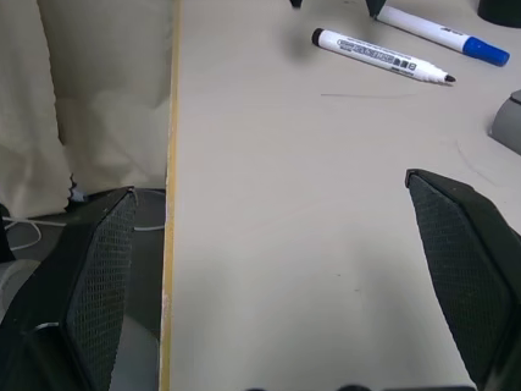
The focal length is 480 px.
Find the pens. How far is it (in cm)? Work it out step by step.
Position in the image: (382, 58)
Edges: (312, 35), (454, 81)
Apparent size = sqrt((454 - 312)**2 + (81 - 35)**2) = 149 px
Actual size ~ 11.7 cm
Distance = focal length * actual size / apparent size = 480 * 11.7 / 149 = 37.7 cm
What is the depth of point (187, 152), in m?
0.283
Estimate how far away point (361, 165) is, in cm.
27.1
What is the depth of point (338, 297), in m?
0.202
